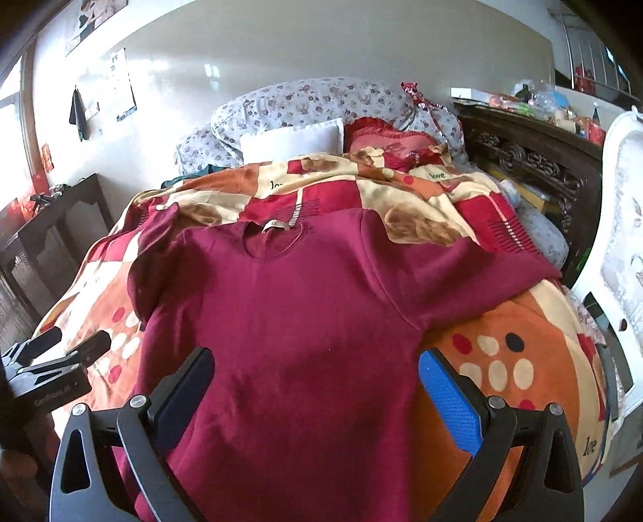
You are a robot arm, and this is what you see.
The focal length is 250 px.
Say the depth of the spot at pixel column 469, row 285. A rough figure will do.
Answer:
12 inches.
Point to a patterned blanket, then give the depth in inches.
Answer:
column 494, row 353, 9 inches
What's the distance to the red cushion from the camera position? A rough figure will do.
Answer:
32 inches.
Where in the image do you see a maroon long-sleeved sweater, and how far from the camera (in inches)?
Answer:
column 306, row 321, 10 inches
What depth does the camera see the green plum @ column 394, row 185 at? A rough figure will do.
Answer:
No green plum in this image.
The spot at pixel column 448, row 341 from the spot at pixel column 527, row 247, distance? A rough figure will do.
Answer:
15 inches.
